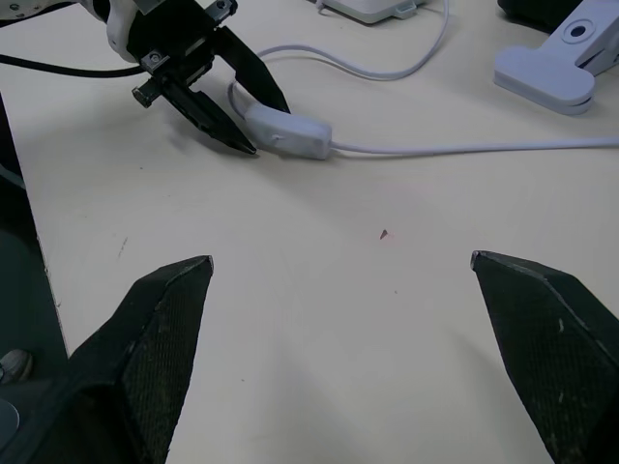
(1) What is the distance between the camera and the surface at (469, 154)? Report lengths in mm.
Solution: 248 mm.
(2) Estimate the distance from the camera to the surface at (165, 212). Report lengths in mm.
Solution: 249 mm.
(3) So which is further, the surface at (167, 310) or the surface at (370, 59)?
Solution: The surface at (370, 59).
(4) Depth reading at the surface at (431, 382)? Report lengths in mm.
Solution: 157 mm.
(5) If you measured straight from the surface at (370, 59) to the surface at (431, 382) with a ruler, what would you get? Report lengths in mm.
Solution: 285 mm.
(6) From the surface at (436, 147), how far is the surface at (180, 370)? Report lengths in mm.
Solution: 223 mm.
(7) Can you estimate how far the surface at (165, 212) is from the surface at (469, 154)? Report lengths in mm.
Solution: 202 mm.
